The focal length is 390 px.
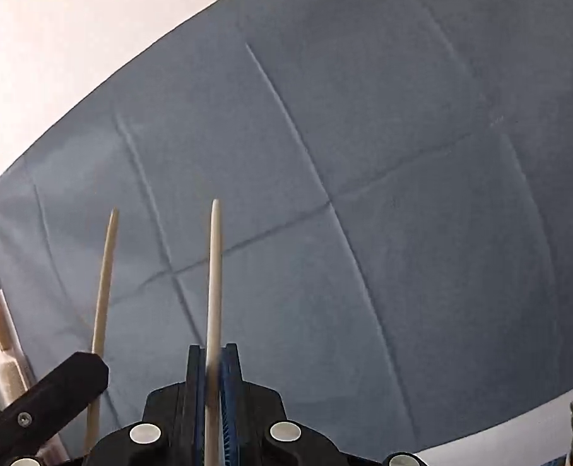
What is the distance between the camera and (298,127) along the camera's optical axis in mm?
417

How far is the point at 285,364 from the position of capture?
42.2cm

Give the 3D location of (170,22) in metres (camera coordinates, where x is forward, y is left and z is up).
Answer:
(0.460, 0.144, 0.292)

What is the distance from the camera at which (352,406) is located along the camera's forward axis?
15.82 inches

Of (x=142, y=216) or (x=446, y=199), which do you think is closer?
(x=446, y=199)

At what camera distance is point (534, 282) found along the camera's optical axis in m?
0.349

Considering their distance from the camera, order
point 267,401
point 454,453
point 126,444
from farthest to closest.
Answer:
point 454,453
point 267,401
point 126,444

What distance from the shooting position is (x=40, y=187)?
52.8 centimetres

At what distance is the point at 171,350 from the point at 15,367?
348 millimetres

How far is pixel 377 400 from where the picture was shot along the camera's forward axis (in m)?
0.395

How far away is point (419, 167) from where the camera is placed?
0.383 meters

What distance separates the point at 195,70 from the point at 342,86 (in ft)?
0.603

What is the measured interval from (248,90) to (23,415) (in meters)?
0.408

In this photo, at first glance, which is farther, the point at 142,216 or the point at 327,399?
the point at 142,216

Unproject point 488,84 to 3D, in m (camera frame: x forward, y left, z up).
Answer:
(0.360, -0.226, 0.159)

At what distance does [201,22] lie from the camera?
1.465 feet

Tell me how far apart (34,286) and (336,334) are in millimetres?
483
